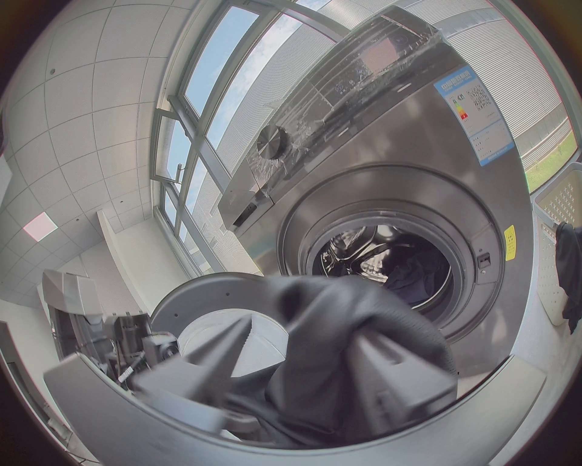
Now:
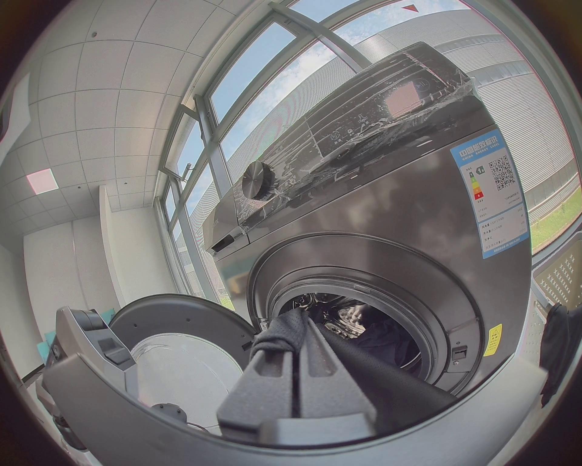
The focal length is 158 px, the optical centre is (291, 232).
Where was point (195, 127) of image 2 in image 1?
[177, 127]
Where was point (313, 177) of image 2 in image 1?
[327, 125]
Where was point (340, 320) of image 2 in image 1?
[363, 273]
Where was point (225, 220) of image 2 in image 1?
[244, 190]
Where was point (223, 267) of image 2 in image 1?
[248, 240]
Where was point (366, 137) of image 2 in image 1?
[365, 84]
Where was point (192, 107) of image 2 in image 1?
[168, 109]
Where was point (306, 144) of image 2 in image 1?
[314, 100]
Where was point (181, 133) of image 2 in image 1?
[164, 137]
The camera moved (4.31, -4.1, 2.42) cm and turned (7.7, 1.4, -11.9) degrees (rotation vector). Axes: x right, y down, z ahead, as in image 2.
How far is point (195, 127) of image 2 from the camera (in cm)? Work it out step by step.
Match in image 1: (177, 127)
Lens distortion: too large to triangulate
Depth ≈ 174.9 cm
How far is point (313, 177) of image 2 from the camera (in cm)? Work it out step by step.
Match in image 1: (327, 125)
Lens distortion: too large to triangulate
Depth ≈ 17.4 cm
